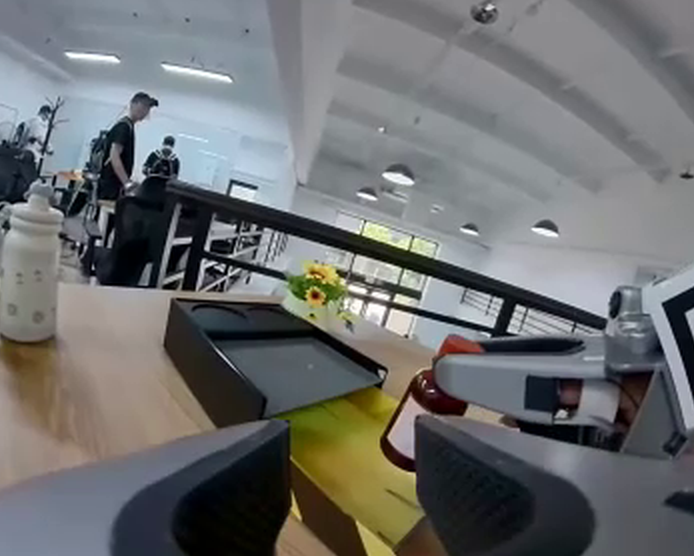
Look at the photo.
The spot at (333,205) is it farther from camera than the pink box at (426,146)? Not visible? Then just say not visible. not visible
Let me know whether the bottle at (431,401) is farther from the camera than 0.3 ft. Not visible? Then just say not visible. Yes
